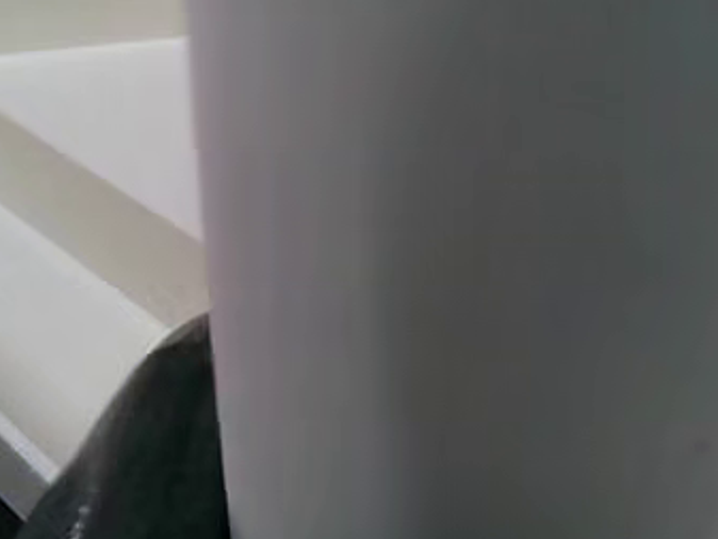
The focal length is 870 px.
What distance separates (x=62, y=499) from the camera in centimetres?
6.1

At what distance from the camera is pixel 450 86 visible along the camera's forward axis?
0.160 ft

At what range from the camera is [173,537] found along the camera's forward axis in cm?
5.7

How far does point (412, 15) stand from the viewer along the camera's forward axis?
0.157 ft

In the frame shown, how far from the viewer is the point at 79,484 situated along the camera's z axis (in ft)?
0.201

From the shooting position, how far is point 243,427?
0.057 meters

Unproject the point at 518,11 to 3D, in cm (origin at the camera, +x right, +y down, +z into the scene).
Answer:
(0.9, -1.4, 4.6)

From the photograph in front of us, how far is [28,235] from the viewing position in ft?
0.613

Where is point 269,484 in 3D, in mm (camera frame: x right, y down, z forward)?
(-6, 14, 57)

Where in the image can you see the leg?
[565, 165]

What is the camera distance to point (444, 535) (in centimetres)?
5.3
